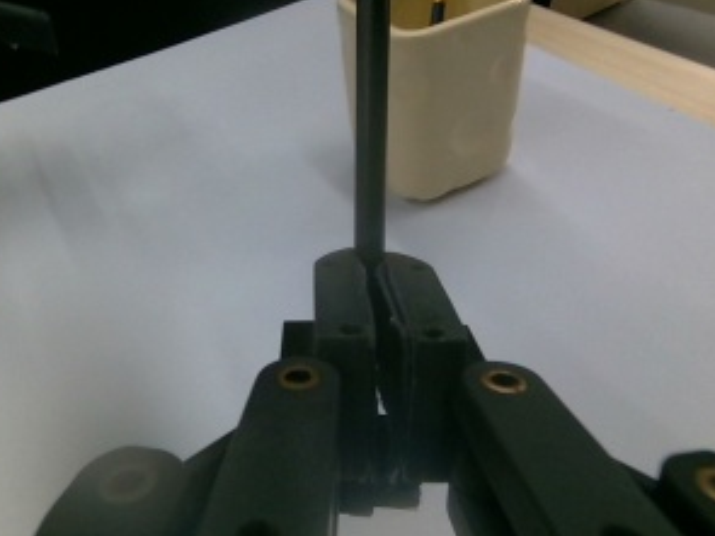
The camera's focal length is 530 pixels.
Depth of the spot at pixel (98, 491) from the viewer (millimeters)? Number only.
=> 53
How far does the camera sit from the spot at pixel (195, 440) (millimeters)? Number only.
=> 238
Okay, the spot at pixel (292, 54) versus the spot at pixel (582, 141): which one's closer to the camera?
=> spot at pixel (582, 141)
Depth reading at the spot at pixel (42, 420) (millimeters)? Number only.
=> 252
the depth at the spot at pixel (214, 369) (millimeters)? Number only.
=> 263
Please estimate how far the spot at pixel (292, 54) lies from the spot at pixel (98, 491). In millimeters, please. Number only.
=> 501
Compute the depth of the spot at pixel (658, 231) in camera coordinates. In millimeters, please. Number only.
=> 297
